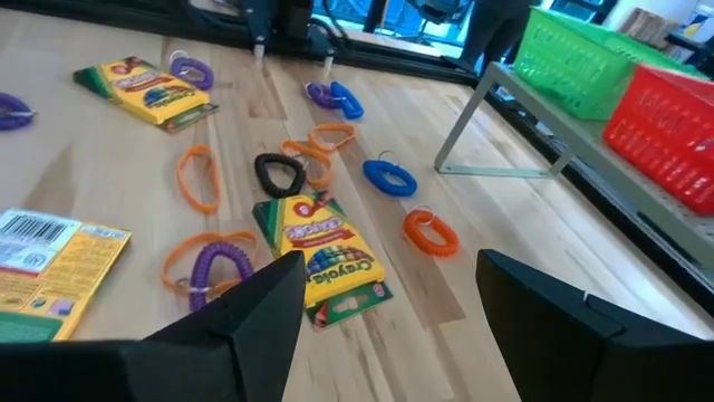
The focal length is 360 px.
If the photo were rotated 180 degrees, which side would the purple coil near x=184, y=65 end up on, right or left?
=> right
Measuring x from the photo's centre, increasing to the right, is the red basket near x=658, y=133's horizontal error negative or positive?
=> positive
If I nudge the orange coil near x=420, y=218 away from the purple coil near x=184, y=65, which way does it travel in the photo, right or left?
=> right
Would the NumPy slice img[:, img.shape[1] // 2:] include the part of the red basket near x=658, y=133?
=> yes
